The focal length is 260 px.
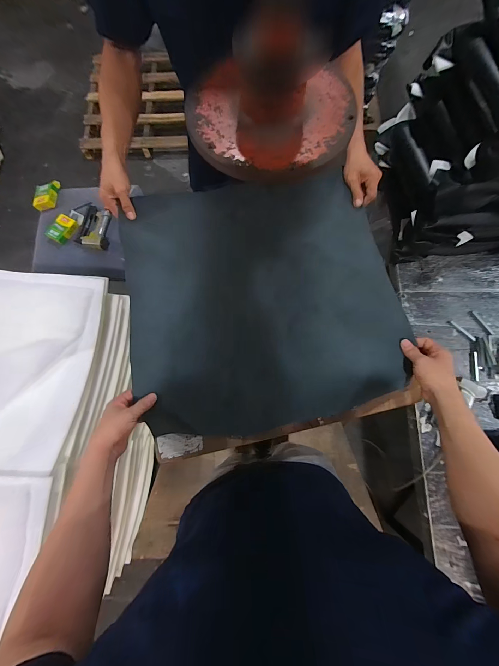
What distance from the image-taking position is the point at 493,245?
0.950m

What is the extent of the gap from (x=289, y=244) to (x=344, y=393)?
0.375 meters

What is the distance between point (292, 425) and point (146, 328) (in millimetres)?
393

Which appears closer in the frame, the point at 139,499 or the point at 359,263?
the point at 359,263

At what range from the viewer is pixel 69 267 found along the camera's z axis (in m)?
1.094

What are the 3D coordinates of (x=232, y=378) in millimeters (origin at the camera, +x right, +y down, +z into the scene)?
(-36, 95, 542)

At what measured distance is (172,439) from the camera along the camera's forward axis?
587 millimetres

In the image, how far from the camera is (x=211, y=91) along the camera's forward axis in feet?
0.734

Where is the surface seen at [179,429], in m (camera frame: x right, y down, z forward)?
(-0.150, 0.205, 0.549)

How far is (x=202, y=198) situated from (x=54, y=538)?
640 millimetres

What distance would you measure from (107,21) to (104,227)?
728 millimetres

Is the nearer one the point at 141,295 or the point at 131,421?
the point at 131,421

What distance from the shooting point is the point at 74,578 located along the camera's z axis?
0.336m

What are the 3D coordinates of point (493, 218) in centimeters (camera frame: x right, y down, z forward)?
(79.8, -37.5, 84.5)

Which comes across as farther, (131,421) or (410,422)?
(410,422)

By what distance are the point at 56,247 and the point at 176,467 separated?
110.9 cm

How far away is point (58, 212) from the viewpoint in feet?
3.627

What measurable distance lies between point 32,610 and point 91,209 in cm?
122.7

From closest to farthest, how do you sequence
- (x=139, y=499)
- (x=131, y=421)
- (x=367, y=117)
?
(x=131, y=421) < (x=139, y=499) < (x=367, y=117)

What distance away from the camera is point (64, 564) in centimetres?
33.7

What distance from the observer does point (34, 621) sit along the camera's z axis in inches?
11.39

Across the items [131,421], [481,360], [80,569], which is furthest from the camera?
[481,360]

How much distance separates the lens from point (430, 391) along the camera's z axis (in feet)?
1.560
